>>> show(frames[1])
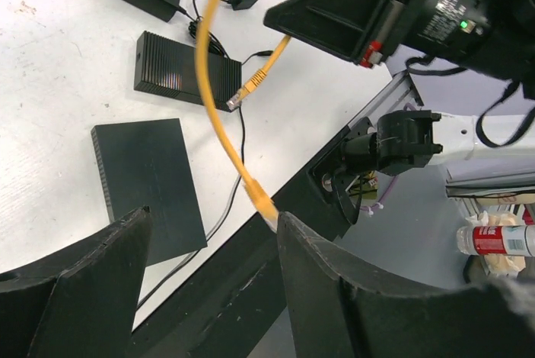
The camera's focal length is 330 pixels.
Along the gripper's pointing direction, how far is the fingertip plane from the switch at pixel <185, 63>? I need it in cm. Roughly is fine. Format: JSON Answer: {"answer_cm": 29}
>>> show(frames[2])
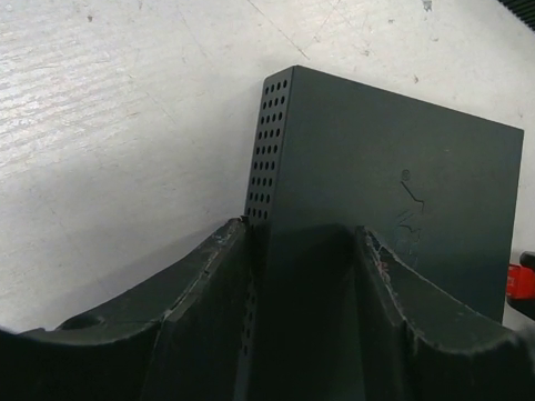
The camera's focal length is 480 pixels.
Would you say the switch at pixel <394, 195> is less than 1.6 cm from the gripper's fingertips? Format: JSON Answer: {"answer": false}
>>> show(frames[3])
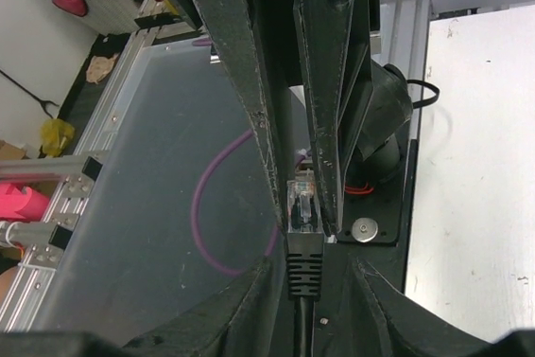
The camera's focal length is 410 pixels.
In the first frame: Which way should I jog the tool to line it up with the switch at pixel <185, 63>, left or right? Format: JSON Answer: {"answer": "left"}
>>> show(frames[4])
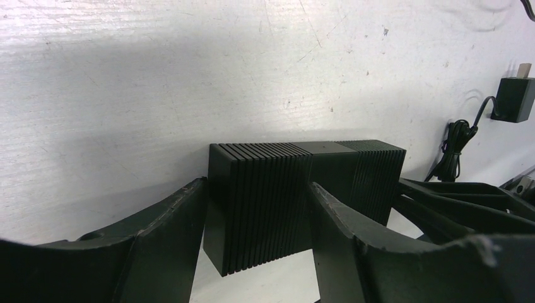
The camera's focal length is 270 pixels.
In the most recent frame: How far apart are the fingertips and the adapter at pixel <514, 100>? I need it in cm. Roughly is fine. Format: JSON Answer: {"answer_cm": 34}
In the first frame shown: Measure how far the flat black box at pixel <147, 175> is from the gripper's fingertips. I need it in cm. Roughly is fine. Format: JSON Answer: {"answer_cm": 23}
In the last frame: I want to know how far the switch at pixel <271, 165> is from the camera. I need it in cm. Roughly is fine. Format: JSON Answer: {"answer_cm": 14}
